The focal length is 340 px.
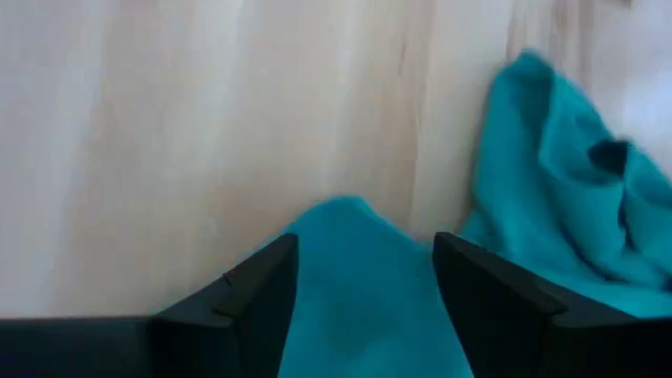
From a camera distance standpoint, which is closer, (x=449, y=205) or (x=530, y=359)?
(x=530, y=359)

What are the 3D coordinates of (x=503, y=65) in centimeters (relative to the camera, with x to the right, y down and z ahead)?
(8.2, -6.3, 16.9)

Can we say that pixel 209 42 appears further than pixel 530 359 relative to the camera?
Yes

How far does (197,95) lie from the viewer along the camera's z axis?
0.421 ft

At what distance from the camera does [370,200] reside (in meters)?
0.147

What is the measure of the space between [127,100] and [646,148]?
267mm

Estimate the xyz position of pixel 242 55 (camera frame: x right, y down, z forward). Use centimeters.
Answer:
(-3.8, -5.4, 13.3)

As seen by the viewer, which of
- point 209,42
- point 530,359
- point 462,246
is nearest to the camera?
point 530,359

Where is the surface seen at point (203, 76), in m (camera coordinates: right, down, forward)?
(-0.052, -0.044, 0.129)

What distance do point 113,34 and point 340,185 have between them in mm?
100

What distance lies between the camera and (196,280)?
128mm

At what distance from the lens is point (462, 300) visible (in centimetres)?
8.8

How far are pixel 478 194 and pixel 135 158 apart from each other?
0.140 m

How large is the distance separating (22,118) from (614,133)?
0.273 meters

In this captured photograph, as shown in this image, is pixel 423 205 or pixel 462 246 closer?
pixel 462 246

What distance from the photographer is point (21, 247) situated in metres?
0.113

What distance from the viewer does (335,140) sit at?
0.143m

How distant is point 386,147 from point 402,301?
6.5 centimetres

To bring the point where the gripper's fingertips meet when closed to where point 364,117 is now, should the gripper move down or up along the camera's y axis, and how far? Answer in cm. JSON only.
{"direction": "up", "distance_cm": 5.1}

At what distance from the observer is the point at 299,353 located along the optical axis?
0.409 feet

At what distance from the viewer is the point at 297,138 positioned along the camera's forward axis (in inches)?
5.46

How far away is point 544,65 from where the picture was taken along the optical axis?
0.163m

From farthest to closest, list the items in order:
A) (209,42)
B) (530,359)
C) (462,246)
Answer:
(209,42)
(462,246)
(530,359)

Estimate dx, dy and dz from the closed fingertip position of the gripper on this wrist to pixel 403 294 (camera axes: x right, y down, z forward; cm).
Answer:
(1.5, 2.1, 2.4)

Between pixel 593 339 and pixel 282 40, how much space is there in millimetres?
136

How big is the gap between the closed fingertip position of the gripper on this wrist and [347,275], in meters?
0.025

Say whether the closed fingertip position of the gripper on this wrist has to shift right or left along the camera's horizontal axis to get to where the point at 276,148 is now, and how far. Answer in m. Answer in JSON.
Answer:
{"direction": "left", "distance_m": 0.035}
